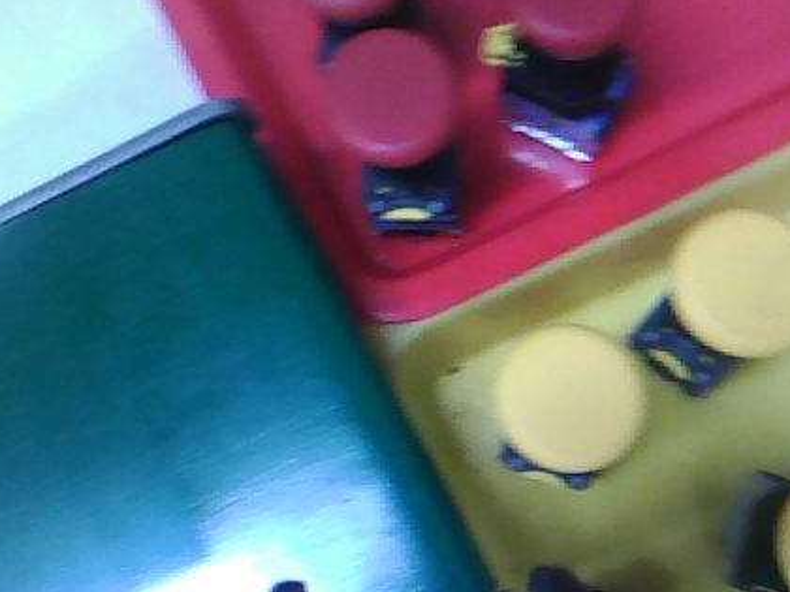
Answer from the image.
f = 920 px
**I need the width of the red button @ (390, 85).**
34 mm

**Of the red tray @ (753, 53) and the red button @ (390, 85), which lies nearer to the camera?**
the red button

